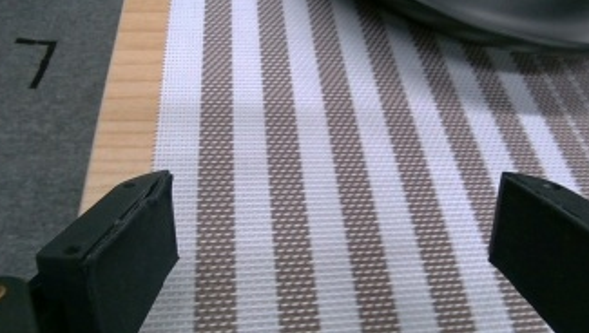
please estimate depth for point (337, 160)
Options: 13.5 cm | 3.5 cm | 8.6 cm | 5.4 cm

13.5 cm

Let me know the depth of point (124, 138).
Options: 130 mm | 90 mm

130 mm

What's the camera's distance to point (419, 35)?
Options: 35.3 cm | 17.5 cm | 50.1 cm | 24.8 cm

17.5 cm

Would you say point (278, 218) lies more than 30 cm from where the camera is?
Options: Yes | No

No

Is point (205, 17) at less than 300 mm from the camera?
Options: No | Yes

Yes

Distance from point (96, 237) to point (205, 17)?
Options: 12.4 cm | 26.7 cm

12.4 cm

